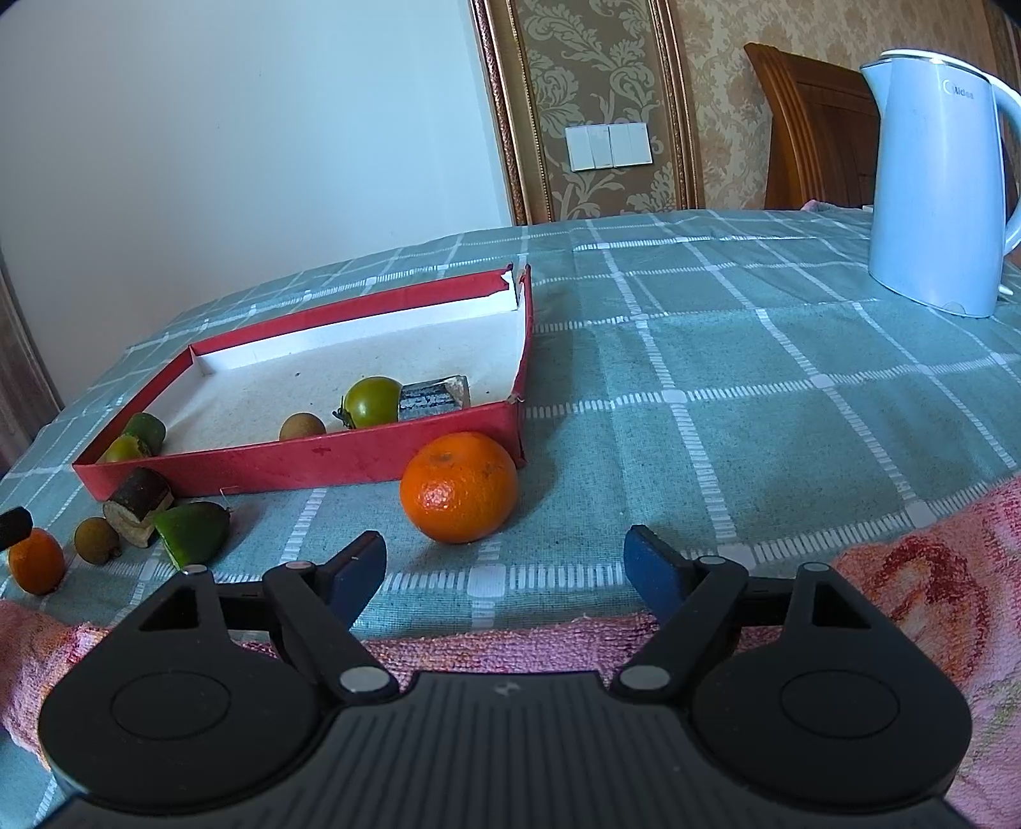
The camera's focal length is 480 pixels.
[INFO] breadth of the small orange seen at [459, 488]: 4.4 cm
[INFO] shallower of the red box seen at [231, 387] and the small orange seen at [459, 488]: the small orange
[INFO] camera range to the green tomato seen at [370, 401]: 23.2 cm
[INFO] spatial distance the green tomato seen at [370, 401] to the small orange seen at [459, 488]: 9.0 cm
